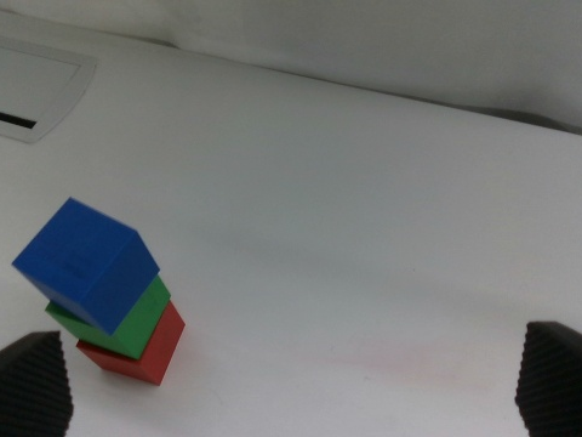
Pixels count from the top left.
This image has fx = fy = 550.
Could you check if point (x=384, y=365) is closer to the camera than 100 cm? Yes.
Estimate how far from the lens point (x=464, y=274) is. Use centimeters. About 44.6 cm.
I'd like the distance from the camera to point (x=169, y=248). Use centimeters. About 47.5 cm.
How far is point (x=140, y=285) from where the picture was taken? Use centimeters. About 33.4 cm.
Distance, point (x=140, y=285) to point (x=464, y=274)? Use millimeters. About 258 mm.
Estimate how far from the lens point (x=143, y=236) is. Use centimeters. About 48.3 cm.
